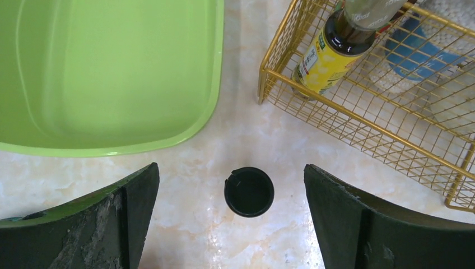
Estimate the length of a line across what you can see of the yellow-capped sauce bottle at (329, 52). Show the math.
Actual size ~ 3.7 cm
Edges: (312, 40), (351, 67)
Apparent size = sqrt((351 - 312)**2 + (67 - 40)**2) = 47 px
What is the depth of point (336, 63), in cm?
18.6
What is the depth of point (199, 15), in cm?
34.0
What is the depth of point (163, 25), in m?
0.34
